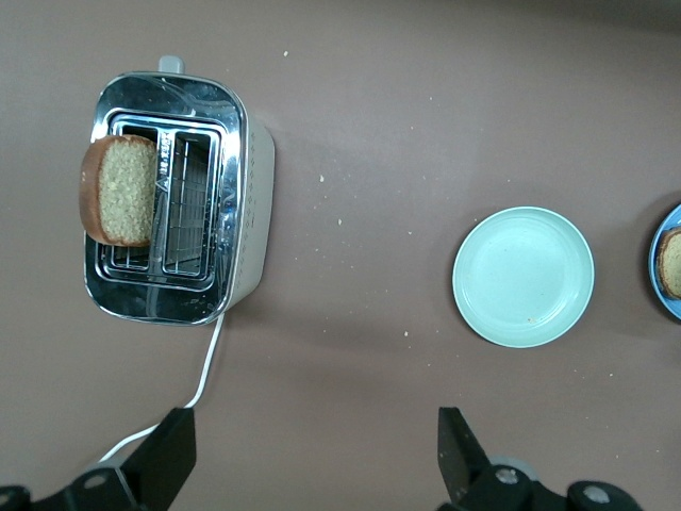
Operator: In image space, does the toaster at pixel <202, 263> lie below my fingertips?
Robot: No
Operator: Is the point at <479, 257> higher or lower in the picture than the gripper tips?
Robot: Higher
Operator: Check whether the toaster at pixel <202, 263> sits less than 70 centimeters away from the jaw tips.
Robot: Yes
